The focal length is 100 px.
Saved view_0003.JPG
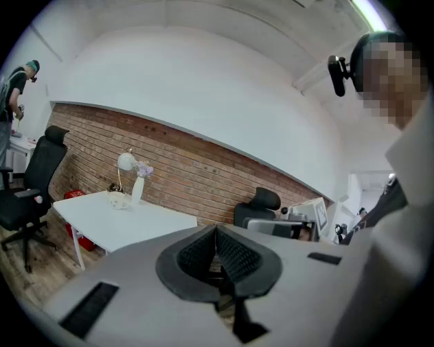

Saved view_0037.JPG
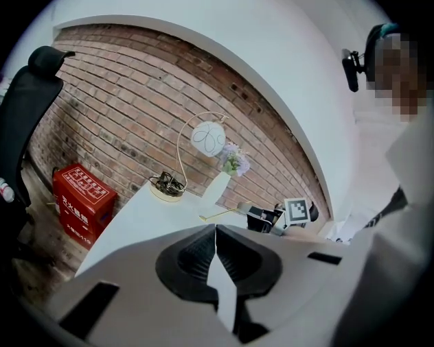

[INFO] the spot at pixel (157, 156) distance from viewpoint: 0.486 m
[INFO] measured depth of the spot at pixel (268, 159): 0.654 m
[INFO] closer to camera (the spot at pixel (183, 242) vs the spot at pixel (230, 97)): the spot at pixel (183, 242)
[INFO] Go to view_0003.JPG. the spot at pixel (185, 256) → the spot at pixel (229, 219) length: 1.012 m
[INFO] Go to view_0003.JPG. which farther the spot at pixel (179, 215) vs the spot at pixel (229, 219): the spot at pixel (229, 219)
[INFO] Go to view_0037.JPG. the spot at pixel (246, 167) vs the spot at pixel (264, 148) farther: the spot at pixel (264, 148)
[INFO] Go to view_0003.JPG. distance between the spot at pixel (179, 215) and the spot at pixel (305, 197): 1.707 m
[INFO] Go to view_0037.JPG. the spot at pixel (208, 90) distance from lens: 0.447 m
